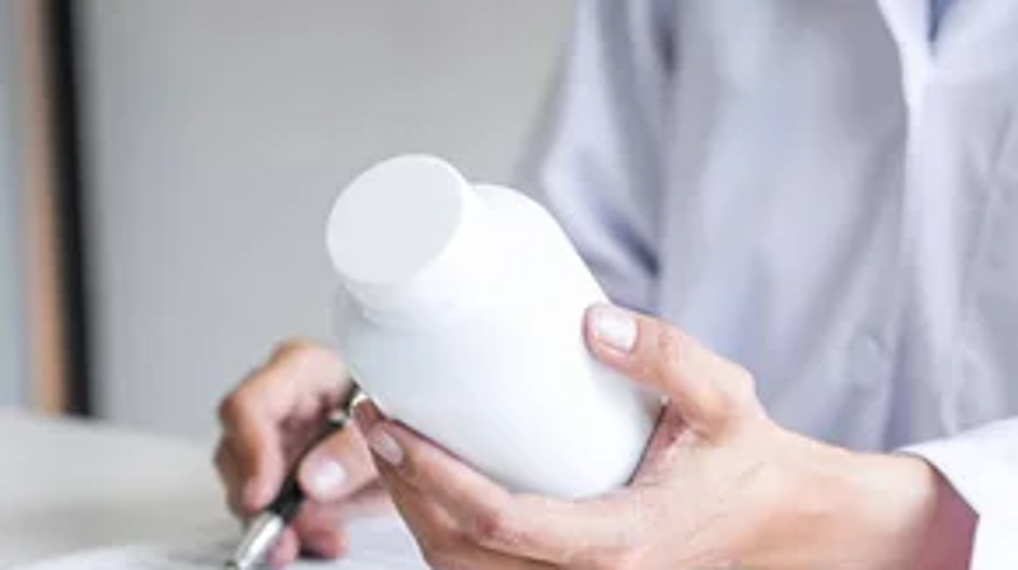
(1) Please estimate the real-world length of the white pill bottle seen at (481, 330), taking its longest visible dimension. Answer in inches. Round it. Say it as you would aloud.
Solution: Four inches.
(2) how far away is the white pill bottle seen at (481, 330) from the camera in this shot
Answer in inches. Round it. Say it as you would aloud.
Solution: Thirty-nine inches.
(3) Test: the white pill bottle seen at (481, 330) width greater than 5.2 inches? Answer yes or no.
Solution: No.
